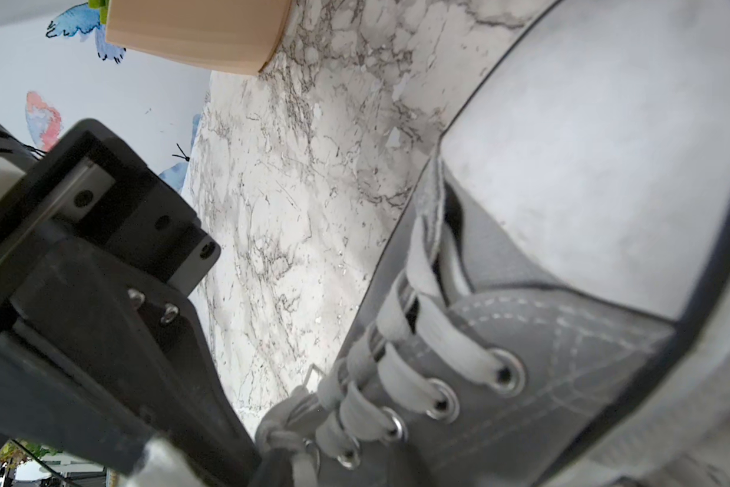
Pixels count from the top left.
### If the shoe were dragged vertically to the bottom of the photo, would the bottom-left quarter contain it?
No.

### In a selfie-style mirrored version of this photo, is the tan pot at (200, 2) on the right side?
Yes.

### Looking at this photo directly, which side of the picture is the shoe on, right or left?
Right.

